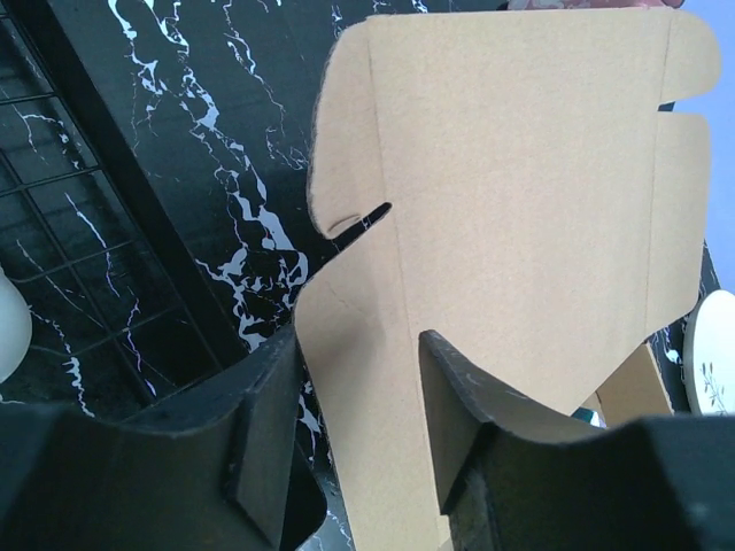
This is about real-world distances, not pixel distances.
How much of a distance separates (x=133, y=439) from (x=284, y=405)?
69 mm

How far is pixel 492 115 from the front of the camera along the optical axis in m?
0.19

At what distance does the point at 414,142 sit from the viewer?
0.16 meters

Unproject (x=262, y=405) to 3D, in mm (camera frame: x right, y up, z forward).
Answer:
(-22, -26, 91)

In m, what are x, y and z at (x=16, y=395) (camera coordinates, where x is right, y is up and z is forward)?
(-0.153, -0.050, 0.193)

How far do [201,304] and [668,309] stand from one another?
35.6cm

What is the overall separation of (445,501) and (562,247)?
0.591 feet

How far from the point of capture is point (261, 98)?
0.893 feet

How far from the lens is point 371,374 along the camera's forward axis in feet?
0.53

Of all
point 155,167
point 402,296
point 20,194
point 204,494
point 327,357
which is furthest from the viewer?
point 155,167

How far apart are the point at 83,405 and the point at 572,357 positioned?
0.882 feet

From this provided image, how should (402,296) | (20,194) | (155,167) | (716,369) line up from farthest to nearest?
(716,369) > (155,167) > (20,194) > (402,296)

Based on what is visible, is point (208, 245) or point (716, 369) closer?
point (208, 245)

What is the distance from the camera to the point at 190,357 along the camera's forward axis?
9.16 inches

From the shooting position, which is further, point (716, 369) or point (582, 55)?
point (716, 369)

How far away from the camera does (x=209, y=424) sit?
0.07 meters

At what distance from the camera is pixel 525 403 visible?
0.08 m

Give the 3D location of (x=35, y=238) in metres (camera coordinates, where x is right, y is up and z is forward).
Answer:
(-0.153, 0.019, 0.203)

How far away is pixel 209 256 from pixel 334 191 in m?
0.13

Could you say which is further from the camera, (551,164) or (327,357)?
(551,164)

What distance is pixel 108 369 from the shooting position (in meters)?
0.21

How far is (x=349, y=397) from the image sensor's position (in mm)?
157

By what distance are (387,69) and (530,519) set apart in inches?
5.33
